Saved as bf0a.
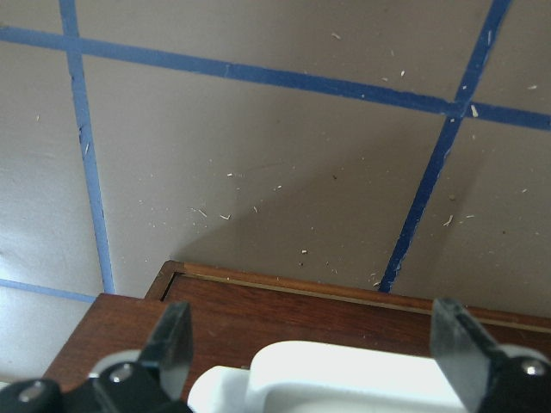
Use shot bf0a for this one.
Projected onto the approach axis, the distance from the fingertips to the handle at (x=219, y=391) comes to 2.1 centimeters.
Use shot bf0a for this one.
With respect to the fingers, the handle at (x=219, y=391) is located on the left.
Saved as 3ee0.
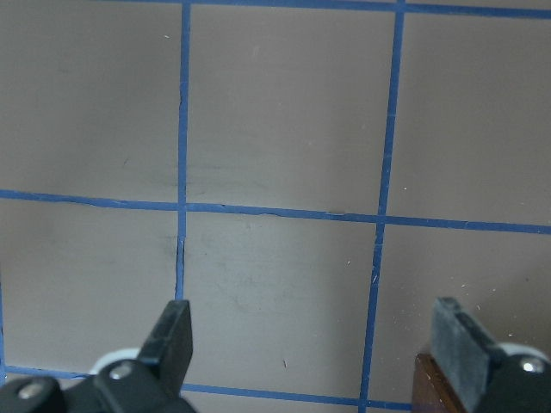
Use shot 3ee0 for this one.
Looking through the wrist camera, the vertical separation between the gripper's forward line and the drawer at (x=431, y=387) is 21.1 centimeters down.
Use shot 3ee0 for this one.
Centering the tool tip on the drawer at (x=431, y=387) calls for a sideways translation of 14.4 centimeters right.
